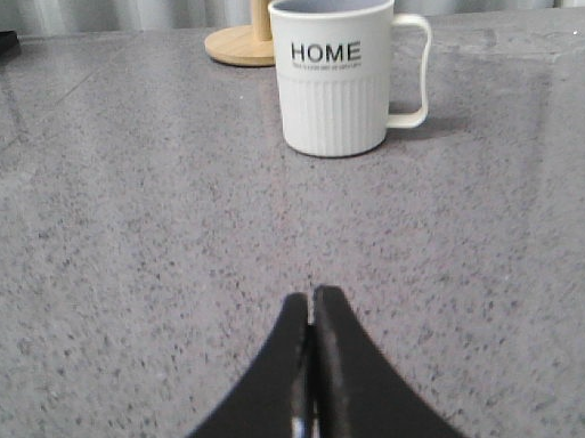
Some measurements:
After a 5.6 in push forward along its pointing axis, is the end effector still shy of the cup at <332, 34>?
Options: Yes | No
Yes
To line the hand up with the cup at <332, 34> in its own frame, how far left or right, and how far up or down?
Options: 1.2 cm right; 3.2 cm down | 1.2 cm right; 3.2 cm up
1.2 cm right; 3.2 cm up
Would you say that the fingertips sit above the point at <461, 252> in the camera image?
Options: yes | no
no
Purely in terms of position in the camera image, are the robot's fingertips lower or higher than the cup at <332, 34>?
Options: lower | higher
lower
